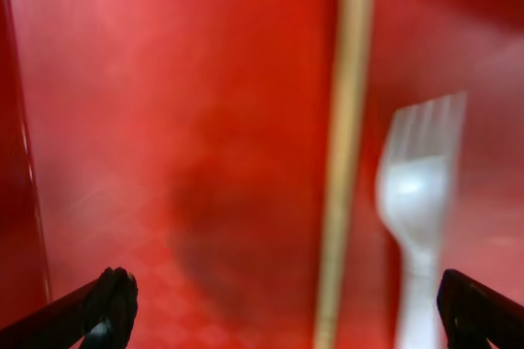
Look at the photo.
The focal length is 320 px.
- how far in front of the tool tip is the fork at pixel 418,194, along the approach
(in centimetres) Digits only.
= 2.7
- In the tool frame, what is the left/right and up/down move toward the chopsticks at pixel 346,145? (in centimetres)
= 2.0 right / 3.5 up
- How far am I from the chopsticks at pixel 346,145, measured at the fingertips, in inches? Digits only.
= 1.9
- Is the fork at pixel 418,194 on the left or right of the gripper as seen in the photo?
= right
